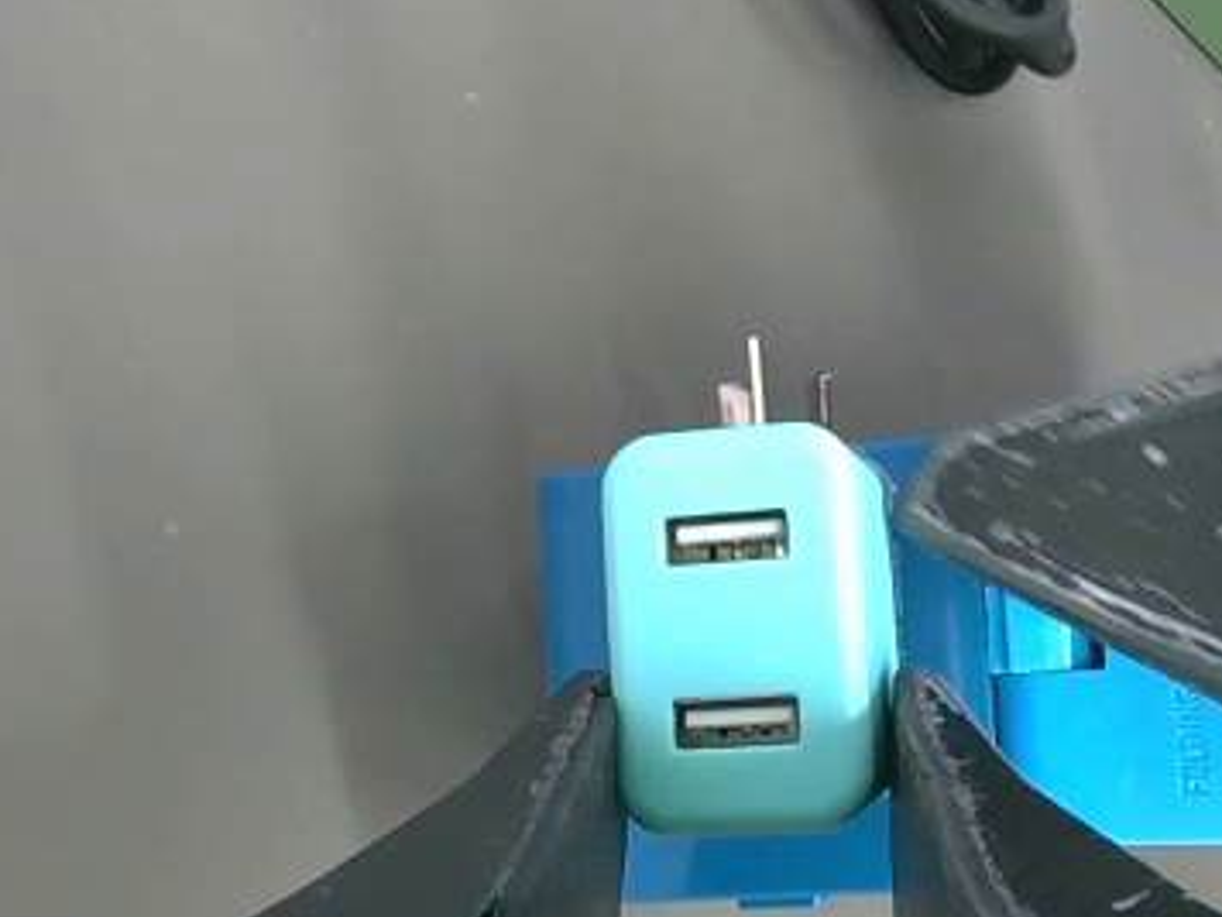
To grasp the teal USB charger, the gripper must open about 2.9 cm.
